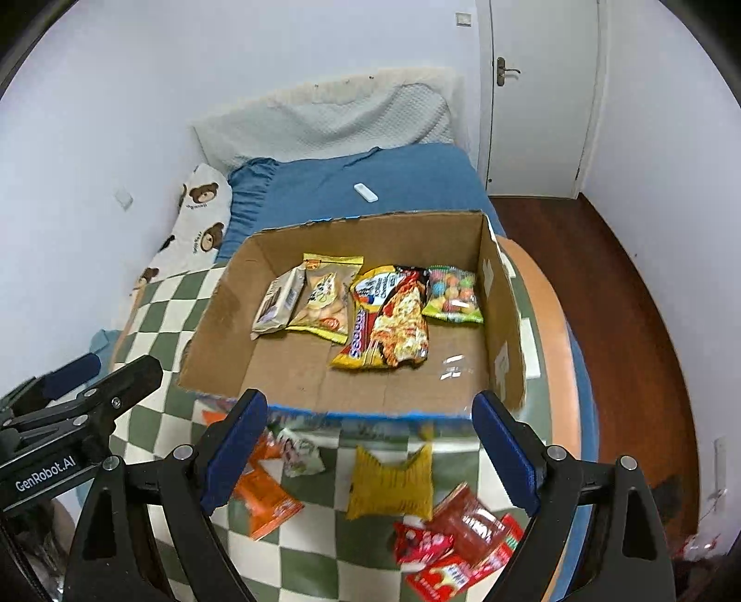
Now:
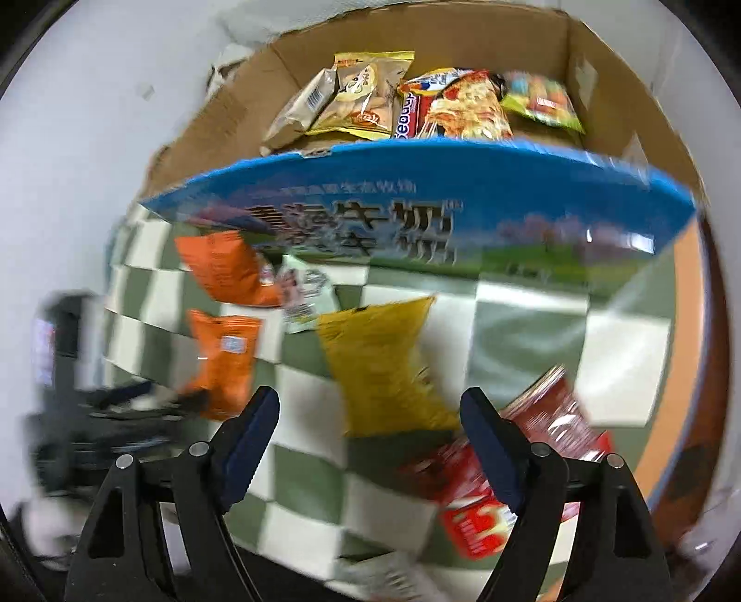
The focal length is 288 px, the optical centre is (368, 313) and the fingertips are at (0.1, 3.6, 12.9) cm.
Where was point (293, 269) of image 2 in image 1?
[290, 439]
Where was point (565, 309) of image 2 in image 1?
[465, 450]
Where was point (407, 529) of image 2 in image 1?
[383, 592]
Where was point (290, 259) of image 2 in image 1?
[287, 431]
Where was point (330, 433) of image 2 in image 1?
[322, 537]
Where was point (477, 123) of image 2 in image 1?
[404, 340]
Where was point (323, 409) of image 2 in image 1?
[315, 522]
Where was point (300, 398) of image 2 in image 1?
[299, 516]
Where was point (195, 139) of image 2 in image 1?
[206, 335]
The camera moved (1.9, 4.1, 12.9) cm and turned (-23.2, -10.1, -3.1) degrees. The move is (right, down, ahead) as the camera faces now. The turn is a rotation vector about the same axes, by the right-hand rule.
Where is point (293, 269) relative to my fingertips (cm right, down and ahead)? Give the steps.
Match in image 1: (290, 439)
Lens distortion: too large to triangulate
Estimated depth: about 20.9 cm
Right of the camera: about -5.6 cm
Down from the camera: about -3.3 cm
Offset = (right, down, depth) - fingertips = (-5.6, -3.3, 20.9) - (0.1, 3.6, 12.9) = (-5.7, -6.9, 8.0) cm
If I closed now, would that point be between the fingertips? no
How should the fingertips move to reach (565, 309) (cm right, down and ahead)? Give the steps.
Match in image 1: (465, 450)
Lens distortion: too large to triangulate
Estimated depth: about 15.0 cm
Right of the camera: about 12.4 cm
Down from the camera: about -0.2 cm
Offset = (right, down, depth) - fingertips = (12.4, -0.2, 15.0) - (0.1, 3.6, 12.9) = (12.3, -3.8, 2.1) cm
If I closed now, would that point be between the fingertips? no
